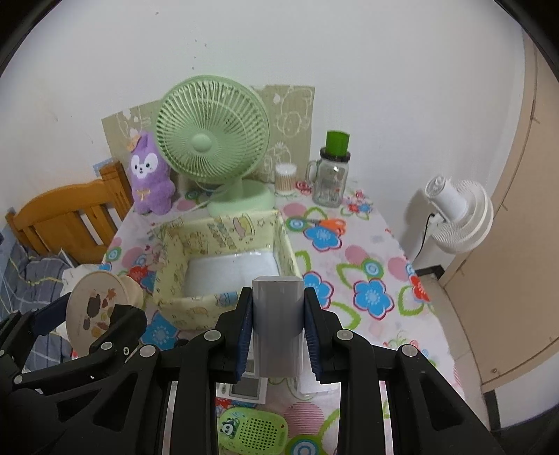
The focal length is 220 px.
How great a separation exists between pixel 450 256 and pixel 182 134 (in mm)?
1570

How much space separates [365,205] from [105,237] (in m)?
0.927

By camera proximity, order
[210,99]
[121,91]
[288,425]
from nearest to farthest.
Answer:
[288,425] → [210,99] → [121,91]

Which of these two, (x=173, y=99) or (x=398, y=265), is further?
(x=398, y=265)

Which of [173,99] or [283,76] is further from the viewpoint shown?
[283,76]

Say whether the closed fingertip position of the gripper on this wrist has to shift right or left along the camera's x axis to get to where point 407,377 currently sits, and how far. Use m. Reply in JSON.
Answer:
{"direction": "right", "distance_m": 0.040}

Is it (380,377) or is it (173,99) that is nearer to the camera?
(380,377)

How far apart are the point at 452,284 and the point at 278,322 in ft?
5.044

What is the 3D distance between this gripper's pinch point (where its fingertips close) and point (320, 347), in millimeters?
60

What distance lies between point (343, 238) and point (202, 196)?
1.306 feet

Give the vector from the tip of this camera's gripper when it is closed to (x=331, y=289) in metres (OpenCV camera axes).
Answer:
(0.094, 0.053, 0.241)

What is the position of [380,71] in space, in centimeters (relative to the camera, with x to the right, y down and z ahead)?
(28.6, -46.7, 40.9)

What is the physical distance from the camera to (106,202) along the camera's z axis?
0.543 m

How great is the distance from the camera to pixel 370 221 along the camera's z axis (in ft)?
1.668

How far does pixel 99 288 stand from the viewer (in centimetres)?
11.9

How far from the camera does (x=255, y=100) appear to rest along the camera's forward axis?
11.36 inches

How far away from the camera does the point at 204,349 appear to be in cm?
6.7

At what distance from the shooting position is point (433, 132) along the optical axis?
54.1 centimetres

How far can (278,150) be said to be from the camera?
572 millimetres

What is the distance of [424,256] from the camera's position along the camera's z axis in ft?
3.663

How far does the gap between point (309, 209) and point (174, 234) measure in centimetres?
32.9

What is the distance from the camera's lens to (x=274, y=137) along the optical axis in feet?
1.782

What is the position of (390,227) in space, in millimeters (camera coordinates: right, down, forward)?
(493, -52, 849)

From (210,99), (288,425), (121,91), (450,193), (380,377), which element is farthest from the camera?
(450,193)

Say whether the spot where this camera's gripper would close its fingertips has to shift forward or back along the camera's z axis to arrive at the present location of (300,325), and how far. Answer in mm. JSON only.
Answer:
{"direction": "back", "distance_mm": 22}

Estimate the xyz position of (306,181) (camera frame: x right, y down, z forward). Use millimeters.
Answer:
(86, -178, 637)

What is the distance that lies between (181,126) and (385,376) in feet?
1.280
